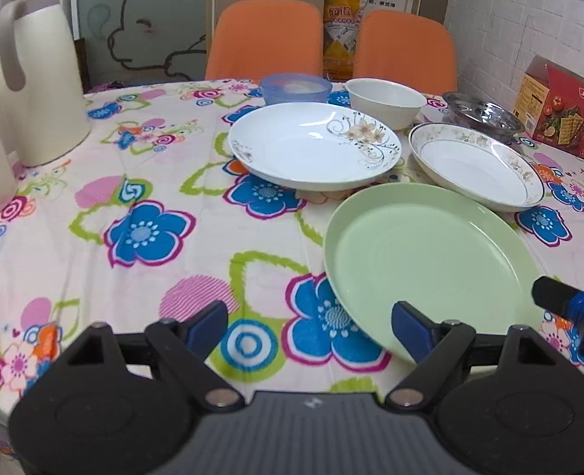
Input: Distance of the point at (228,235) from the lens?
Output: Around 246 mm.
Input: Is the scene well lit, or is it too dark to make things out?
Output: Well lit and easy to see.
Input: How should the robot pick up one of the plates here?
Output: Grip the rim gently and keep it level.
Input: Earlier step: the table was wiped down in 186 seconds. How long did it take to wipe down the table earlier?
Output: Wiping down the table took 186 seconds.
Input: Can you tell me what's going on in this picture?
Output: A black gripper is over a table with a colourful floral tablecloth, set with several plates and bowls, with orange chairs behind it.
